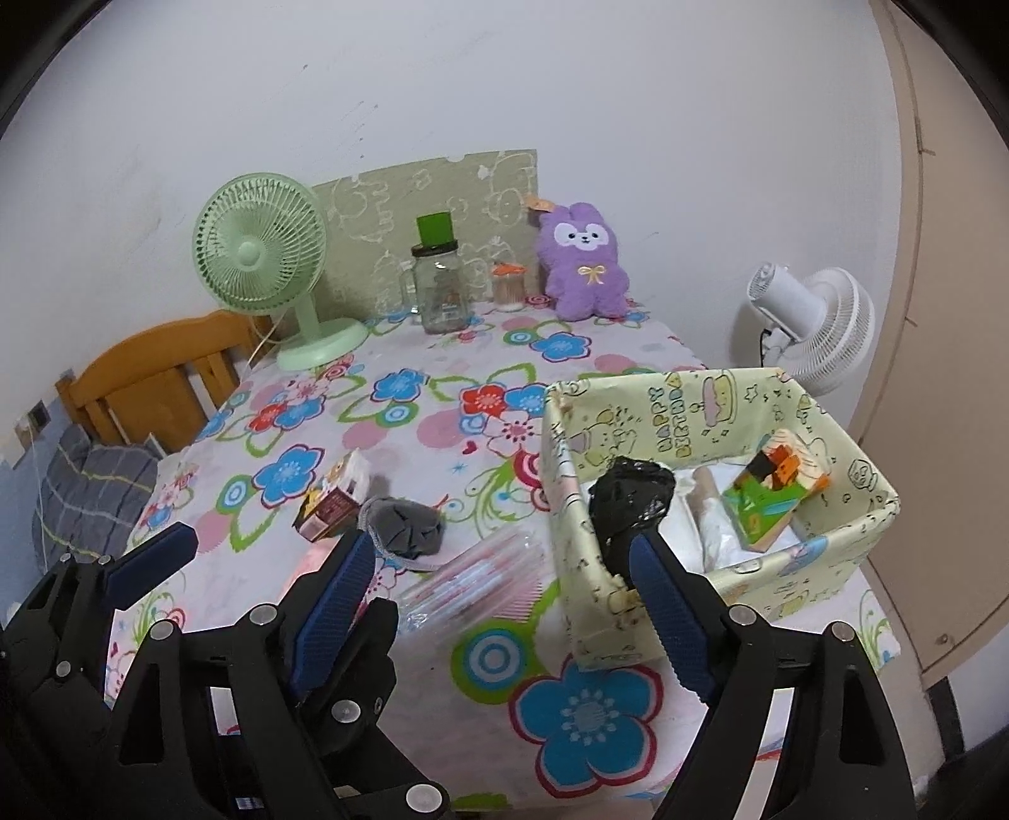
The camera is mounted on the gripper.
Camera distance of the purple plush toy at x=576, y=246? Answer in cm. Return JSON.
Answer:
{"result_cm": 55.9}
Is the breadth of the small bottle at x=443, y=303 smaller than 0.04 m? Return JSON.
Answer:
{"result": false}
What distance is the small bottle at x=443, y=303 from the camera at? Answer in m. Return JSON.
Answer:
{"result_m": 0.565}
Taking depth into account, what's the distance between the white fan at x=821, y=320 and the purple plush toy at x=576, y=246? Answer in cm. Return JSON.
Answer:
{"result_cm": 50.1}
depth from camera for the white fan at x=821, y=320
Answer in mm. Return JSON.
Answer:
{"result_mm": 532}
